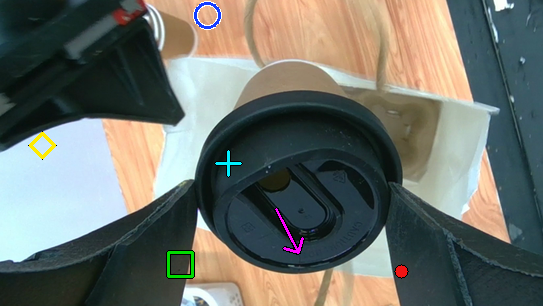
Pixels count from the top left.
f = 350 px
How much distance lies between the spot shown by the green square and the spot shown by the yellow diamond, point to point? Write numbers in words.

Twenty-seven inches

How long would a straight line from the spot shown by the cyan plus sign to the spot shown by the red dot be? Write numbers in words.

Three inches

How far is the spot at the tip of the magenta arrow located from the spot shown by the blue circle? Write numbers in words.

Twenty-one inches

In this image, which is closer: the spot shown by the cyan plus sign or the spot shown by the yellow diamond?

The spot shown by the cyan plus sign

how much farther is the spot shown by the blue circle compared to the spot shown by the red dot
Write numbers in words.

Nineteen inches

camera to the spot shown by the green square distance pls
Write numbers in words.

Five inches

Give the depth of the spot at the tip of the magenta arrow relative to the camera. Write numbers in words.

Six inches

